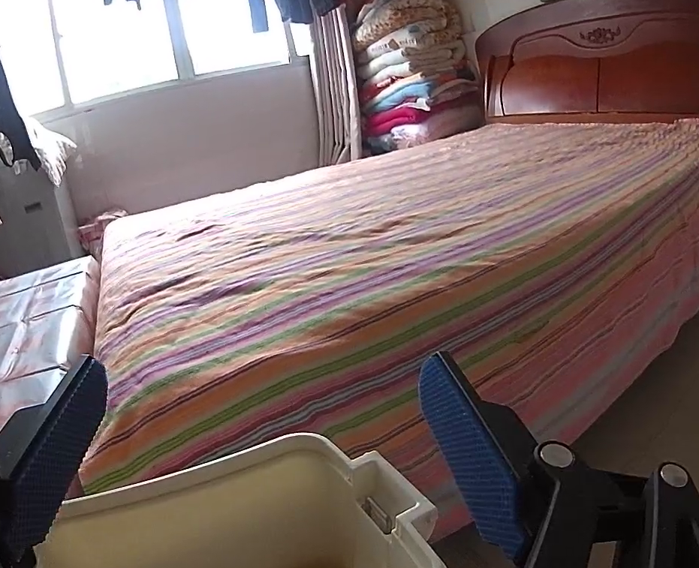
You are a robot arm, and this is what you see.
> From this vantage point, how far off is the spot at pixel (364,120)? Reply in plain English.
Looks like 285.9 centimetres.
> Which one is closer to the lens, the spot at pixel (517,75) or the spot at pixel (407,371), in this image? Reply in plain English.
Going with the spot at pixel (407,371).
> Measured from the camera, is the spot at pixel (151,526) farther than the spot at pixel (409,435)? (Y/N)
N.
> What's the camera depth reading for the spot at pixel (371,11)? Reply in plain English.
It's roughly 250.5 centimetres from the lens.
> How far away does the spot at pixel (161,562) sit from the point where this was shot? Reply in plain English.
About 26.6 centimetres.
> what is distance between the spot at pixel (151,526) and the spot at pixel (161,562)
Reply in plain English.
Roughly 3.7 centimetres.
